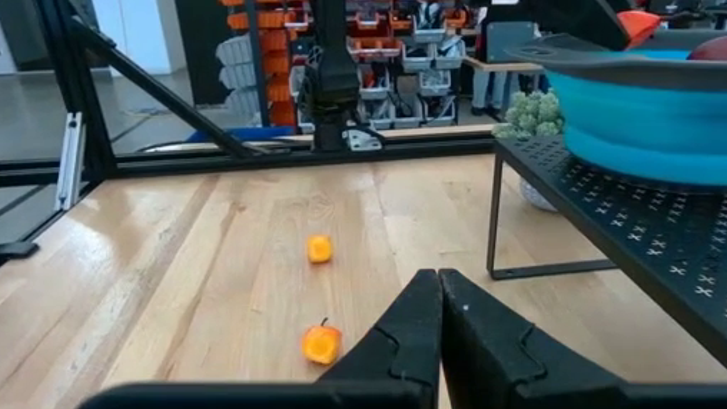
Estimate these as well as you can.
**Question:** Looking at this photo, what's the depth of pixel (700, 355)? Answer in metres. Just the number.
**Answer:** 0.33

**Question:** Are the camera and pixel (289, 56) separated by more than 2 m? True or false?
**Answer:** True

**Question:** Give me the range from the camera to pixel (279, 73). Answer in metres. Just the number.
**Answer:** 2.88

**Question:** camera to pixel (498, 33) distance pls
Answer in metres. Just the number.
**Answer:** 2.26

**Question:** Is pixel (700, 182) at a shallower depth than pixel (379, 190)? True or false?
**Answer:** True

